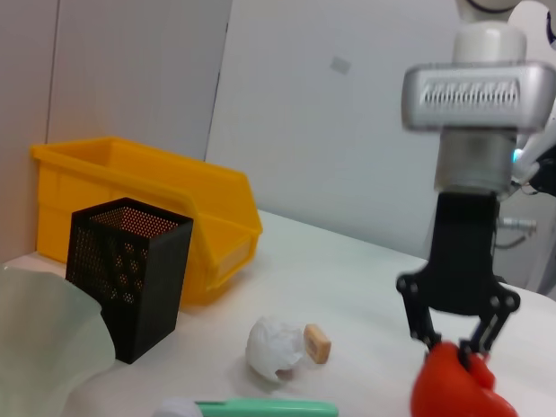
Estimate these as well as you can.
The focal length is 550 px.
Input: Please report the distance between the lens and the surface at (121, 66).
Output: Around 0.66 m.
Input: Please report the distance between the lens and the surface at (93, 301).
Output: Around 0.42 m.
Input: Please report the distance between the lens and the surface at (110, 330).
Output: Around 0.44 m.
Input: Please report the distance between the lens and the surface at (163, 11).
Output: Around 0.71 m.
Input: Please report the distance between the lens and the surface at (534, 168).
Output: Around 1.88 m.
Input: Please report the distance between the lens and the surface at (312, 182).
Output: Around 0.94 m.
